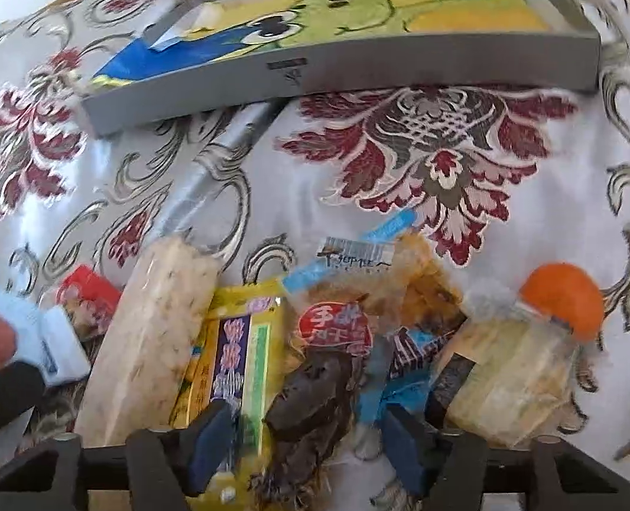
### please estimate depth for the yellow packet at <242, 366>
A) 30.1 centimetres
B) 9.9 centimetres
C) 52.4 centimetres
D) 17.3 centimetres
D) 17.3 centimetres

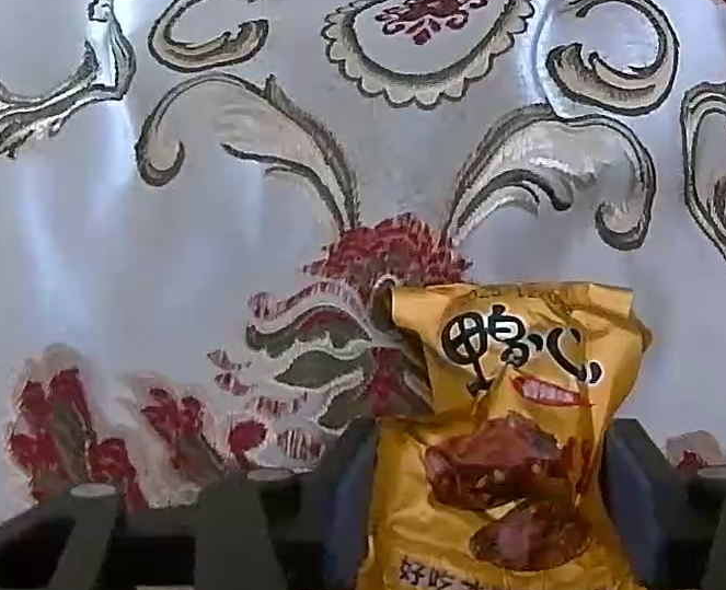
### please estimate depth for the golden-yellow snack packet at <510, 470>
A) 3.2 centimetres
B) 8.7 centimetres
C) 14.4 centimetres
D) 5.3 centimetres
C) 14.4 centimetres

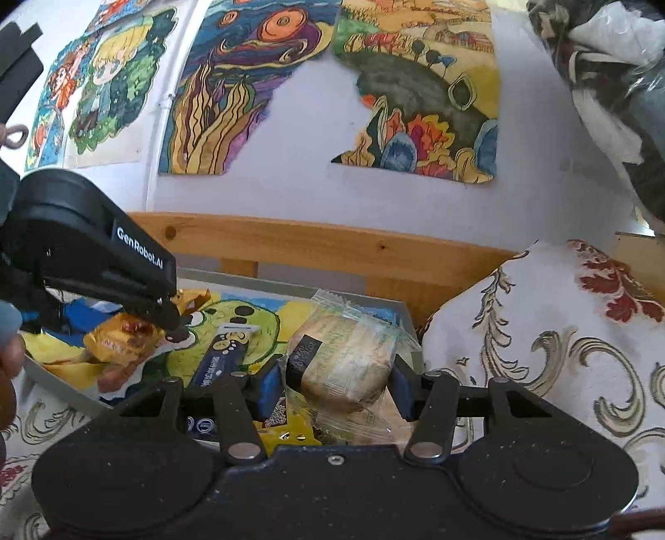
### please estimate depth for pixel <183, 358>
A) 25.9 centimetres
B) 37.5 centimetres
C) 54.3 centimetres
A) 25.9 centimetres

